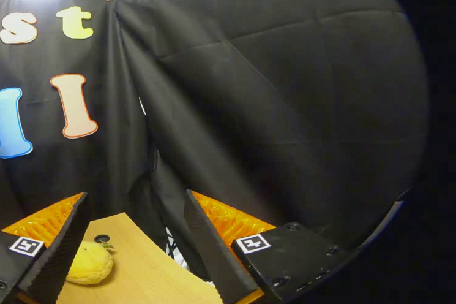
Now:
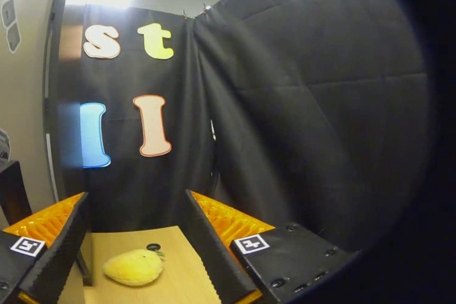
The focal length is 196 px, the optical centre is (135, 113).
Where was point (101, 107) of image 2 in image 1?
[18, 91]
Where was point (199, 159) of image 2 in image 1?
[131, 138]
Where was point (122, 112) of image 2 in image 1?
[39, 94]
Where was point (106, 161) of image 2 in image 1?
[28, 148]
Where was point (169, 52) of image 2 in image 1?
[88, 31]
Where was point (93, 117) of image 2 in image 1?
[11, 103]
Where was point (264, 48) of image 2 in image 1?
[183, 13]
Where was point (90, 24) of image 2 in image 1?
[7, 12]
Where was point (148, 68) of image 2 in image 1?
[66, 48]
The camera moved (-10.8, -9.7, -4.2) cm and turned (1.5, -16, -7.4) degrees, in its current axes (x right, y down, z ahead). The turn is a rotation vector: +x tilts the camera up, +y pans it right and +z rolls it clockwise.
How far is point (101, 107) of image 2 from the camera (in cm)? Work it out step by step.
In image 1: (18, 91)
Lens distortion: too large to triangulate
Depth by eye ≈ 82.1 cm
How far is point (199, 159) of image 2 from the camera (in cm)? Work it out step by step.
In image 1: (131, 138)
Lens distortion: too large to triangulate
Depth by eye ≈ 93.5 cm
